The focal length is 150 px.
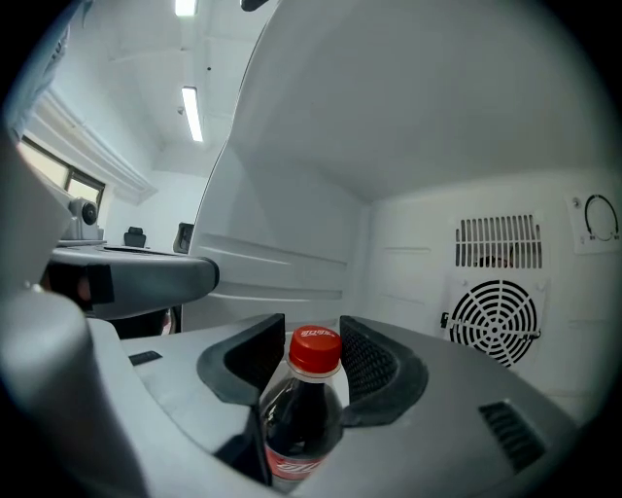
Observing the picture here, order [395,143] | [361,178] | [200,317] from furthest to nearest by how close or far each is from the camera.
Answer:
[361,178]
[200,317]
[395,143]

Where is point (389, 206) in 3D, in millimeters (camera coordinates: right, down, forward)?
(106, -50, 185)

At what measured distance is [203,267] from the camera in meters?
0.09

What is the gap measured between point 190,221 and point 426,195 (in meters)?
4.04

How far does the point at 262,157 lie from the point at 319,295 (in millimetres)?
182

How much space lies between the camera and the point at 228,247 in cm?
13.6

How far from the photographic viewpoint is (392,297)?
0.16m

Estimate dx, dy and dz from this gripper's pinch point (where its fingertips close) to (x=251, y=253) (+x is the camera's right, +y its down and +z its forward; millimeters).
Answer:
(-56, -43, 41)

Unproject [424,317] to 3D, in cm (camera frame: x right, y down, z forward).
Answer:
(12.3, 8.1, 12.8)

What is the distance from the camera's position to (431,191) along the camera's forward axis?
0.14 m

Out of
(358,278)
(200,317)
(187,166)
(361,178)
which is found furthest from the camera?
(187,166)

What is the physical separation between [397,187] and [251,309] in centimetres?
21.7

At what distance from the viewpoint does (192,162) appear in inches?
108.19

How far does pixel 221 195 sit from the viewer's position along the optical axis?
13.1cm

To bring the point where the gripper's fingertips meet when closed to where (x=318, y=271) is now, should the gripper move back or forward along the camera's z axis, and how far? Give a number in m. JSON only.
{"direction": "forward", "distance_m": 0.082}

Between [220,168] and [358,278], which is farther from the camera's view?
[358,278]

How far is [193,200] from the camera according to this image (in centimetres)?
286.2

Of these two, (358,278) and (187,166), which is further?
(187,166)

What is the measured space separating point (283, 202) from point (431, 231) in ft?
0.56

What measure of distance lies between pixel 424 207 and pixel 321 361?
186 mm

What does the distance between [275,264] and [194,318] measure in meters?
0.10

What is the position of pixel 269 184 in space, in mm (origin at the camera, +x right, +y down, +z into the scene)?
(-47, -65, 153)

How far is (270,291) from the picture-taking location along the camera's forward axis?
0.515ft

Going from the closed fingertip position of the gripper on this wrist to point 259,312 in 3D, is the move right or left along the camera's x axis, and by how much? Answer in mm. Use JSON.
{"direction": "left", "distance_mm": 51}

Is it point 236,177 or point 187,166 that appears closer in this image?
point 236,177

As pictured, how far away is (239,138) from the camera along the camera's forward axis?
12.4cm

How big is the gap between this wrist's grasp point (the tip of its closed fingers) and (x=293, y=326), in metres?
0.08
